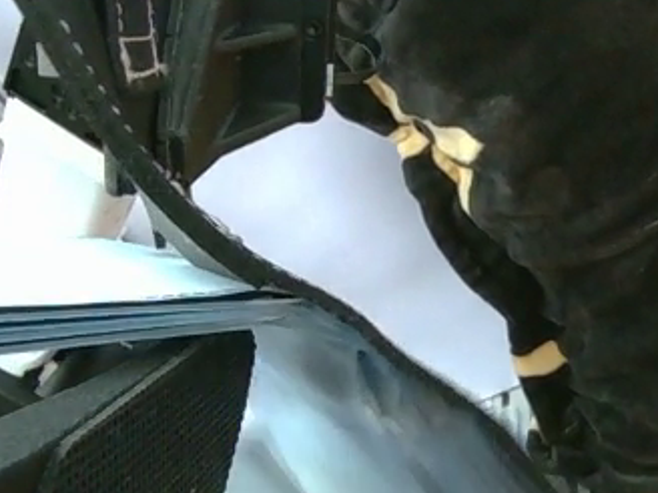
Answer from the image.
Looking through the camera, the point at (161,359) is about 0.13 meters away.
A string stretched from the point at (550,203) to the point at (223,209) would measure 0.35 meters.
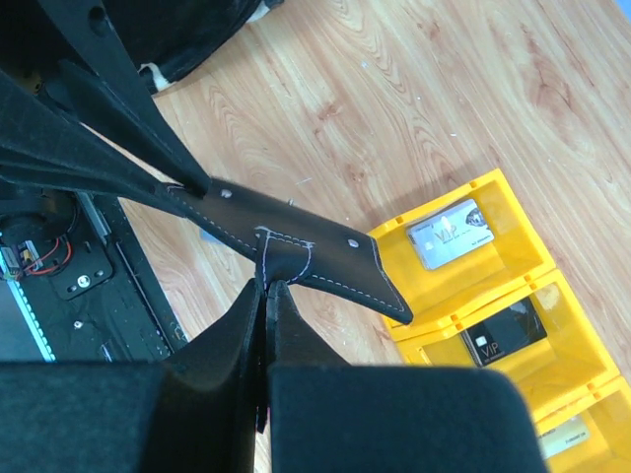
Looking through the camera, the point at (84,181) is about 0.17 meters away.
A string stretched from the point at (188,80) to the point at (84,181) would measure 0.41 meters.
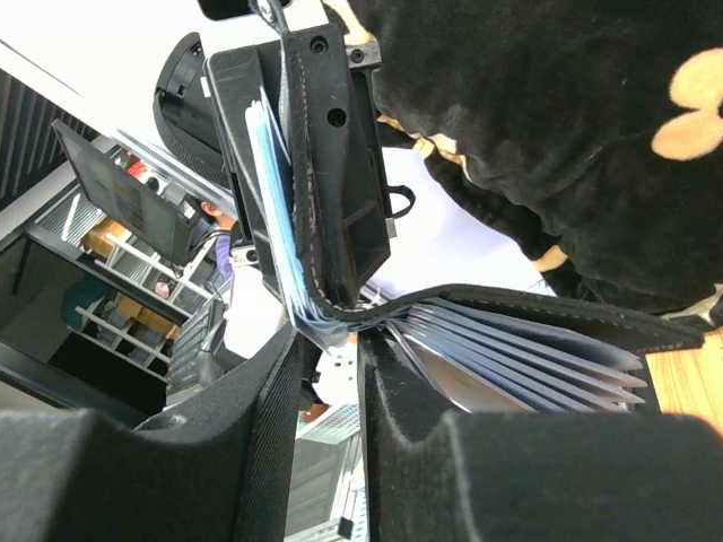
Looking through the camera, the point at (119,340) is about 4.78 meters away.
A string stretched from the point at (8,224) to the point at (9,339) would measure 1.00 meters.
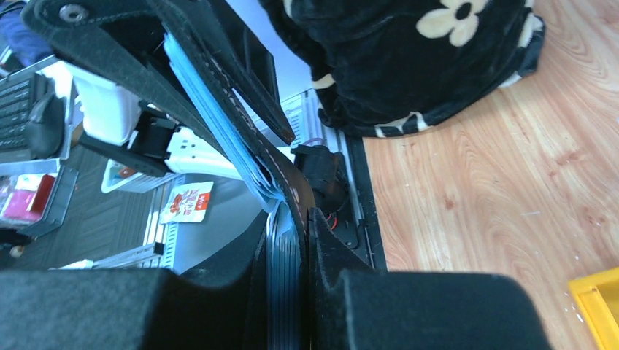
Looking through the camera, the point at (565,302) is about 0.37 meters away.
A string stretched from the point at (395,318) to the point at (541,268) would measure 0.48 meters.
